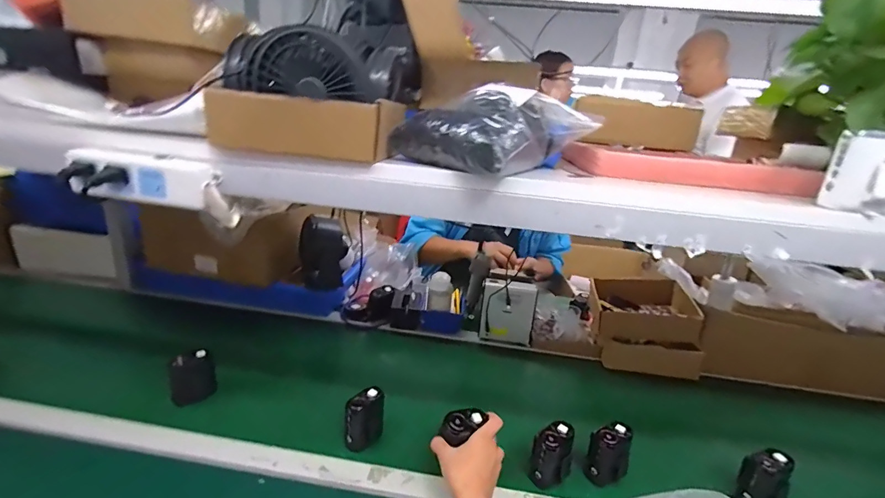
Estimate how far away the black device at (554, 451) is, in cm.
60.1
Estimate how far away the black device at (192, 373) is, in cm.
66.4
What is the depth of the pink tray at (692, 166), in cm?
54.0
